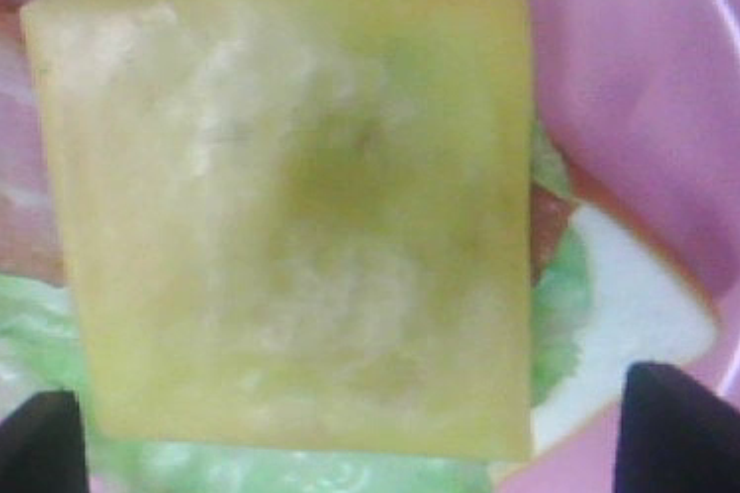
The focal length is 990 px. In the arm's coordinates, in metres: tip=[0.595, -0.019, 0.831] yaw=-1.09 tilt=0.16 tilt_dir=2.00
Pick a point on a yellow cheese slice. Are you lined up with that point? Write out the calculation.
Yellow cheese slice: pixel (283, 200)
Spot straight below the gripper: (368, 294)
Error right in the image: about -0.015 m
Error up in the image: about 0.015 m
Image right, in the arm's axes = (cos(yaw), sin(yaw)) = (cos(-1.09), sin(-1.09)) = (0.462, -0.887)
Image up, in the arm's axes = (-sin(yaw), cos(yaw)) = (0.887, 0.462)
Move = error right * image right + error up * image up = -0.015 * (0.462, -0.887) + 0.015 * (0.887, 0.462) = (0.006, 0.020) m
Target = tip + move = (0.595, -0.019) + (0.006, 0.020) = (0.601, 0.001) m
Length of the move = sqrt(0.006^2 + 0.020^2) = 0.021 m
Lined up (within 0.02 m)? 0.021 >= 0.02, so no
